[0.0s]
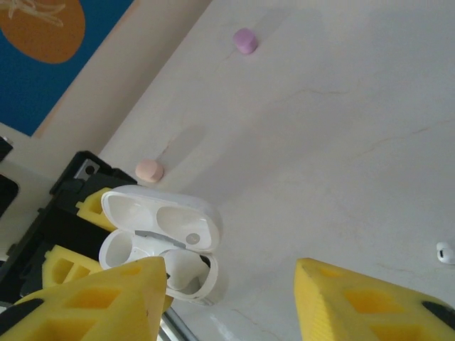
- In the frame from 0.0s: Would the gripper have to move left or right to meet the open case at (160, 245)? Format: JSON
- {"estimate": "left"}
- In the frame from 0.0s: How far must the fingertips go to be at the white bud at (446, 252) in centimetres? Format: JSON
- {"estimate_cm": 30.9}
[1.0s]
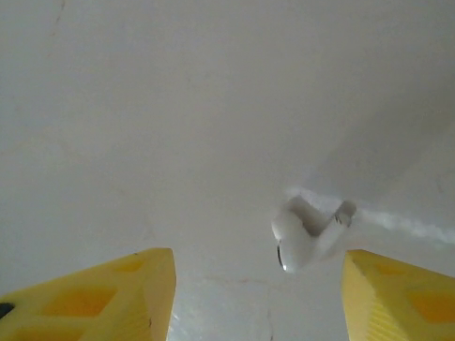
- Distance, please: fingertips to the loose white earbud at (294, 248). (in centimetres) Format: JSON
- {"estimate_cm": 6.5}
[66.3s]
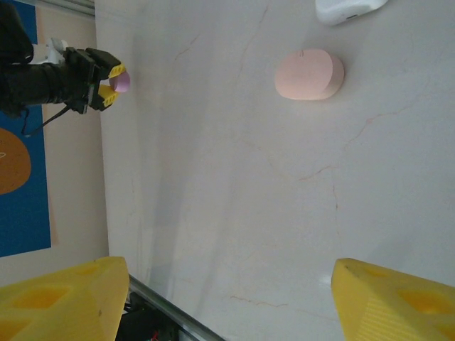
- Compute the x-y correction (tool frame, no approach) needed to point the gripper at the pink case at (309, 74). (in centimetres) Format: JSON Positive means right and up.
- {"right_cm": 6.5, "up_cm": 4.0}
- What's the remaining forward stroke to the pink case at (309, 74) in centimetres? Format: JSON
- {"estimate_cm": 17.1}
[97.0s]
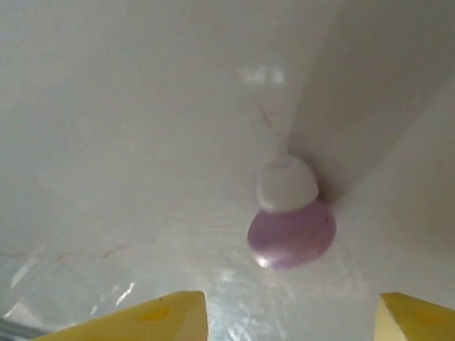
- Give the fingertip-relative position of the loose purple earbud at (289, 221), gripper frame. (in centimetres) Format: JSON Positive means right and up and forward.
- {"right_cm": 0.0, "up_cm": 1.6, "forward_cm": 1.0}
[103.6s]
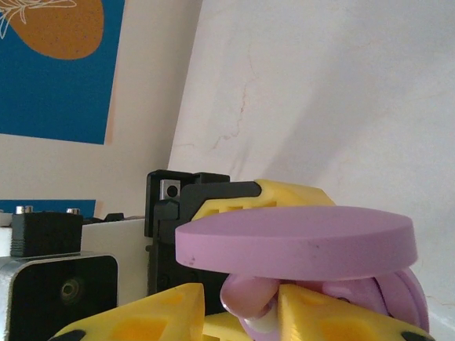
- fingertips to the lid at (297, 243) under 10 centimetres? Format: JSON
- {"estimate": true}
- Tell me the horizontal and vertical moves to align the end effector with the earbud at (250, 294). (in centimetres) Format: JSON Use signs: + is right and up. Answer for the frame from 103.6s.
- {"right_cm": 0.2, "up_cm": 0.9}
